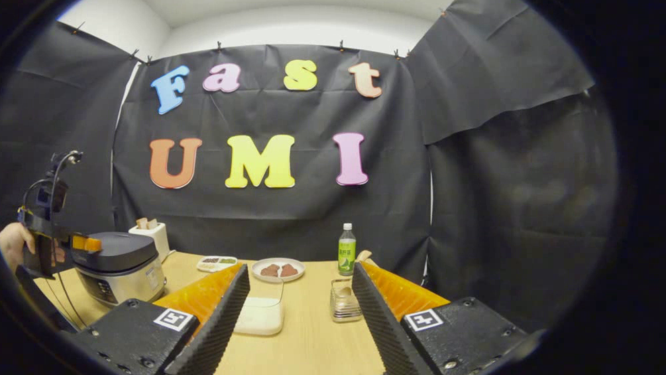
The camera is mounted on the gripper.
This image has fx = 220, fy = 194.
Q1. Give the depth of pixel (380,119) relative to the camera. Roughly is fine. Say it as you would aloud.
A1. forty-four inches

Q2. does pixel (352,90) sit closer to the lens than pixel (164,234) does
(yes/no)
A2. no

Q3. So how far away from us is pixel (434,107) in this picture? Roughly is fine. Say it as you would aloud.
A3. thirty-nine inches

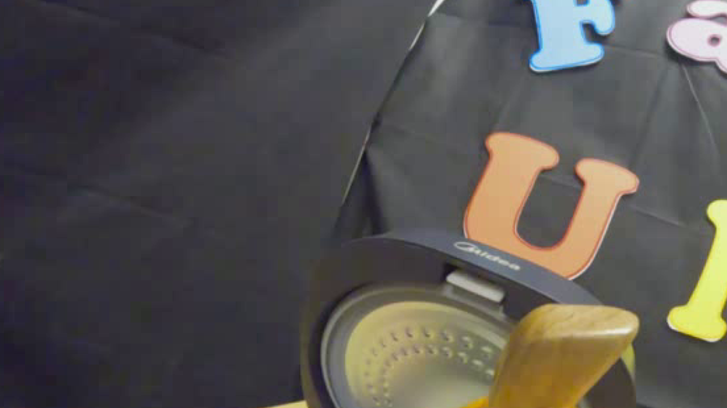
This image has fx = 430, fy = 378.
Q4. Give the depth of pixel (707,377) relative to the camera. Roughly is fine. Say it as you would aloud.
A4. twenty inches

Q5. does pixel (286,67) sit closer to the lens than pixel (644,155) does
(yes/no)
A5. no

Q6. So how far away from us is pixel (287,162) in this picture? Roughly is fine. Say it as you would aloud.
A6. thirty-six inches

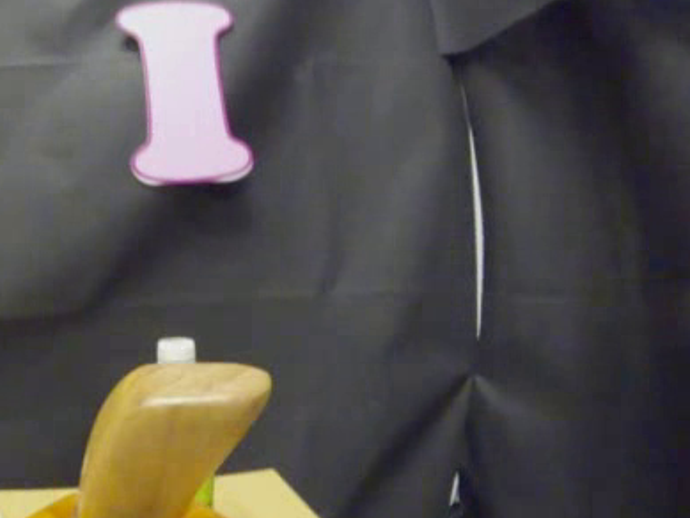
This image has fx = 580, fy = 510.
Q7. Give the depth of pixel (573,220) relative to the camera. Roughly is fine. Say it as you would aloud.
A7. thirty inches

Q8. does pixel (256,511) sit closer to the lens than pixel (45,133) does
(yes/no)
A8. yes

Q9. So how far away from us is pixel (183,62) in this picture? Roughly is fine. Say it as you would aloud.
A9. twenty-nine inches

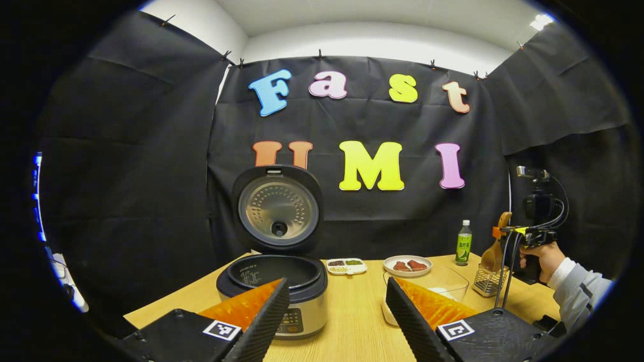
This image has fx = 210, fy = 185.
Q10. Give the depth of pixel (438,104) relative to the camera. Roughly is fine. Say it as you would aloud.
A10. thirty-seven inches

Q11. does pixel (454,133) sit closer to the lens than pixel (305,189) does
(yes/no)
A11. no

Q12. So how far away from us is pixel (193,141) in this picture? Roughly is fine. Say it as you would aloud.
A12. thirty-six inches

